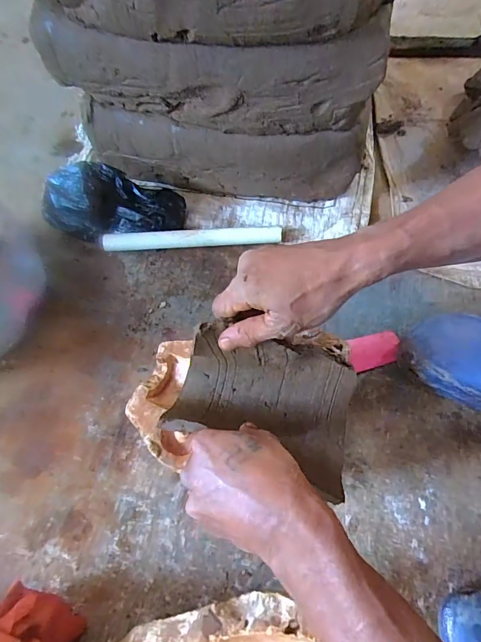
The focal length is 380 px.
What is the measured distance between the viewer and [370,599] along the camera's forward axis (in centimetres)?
22.6

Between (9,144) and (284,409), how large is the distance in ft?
2.326

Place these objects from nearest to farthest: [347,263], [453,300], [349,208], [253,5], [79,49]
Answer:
[347,263]
[253,5]
[79,49]
[453,300]
[349,208]

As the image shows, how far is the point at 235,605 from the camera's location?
13.22 inches

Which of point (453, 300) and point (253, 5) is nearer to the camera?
point (253, 5)

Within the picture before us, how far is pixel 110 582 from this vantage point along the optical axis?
406 millimetres

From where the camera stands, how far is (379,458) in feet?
1.489

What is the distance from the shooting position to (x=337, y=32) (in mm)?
378

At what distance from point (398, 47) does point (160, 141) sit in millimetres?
574

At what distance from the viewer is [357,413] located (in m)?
0.472

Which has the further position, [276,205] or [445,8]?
[445,8]

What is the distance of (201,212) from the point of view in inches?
24.16

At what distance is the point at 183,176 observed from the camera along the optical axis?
1.997ft

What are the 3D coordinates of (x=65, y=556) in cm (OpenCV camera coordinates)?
(-19.1, 25.7, 41.5)

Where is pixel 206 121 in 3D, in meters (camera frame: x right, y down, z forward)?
(-0.044, -0.261, 0.497)

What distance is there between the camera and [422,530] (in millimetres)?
419

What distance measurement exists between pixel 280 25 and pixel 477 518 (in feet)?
1.822

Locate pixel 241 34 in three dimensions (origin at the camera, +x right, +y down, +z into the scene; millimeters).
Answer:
(1, -288, 382)

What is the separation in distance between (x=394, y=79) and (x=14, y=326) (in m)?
0.802

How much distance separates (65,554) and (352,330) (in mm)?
436

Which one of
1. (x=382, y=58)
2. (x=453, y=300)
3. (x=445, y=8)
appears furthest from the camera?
(x=445, y=8)

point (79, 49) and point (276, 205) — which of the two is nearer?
point (79, 49)

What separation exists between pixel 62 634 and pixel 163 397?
249 mm
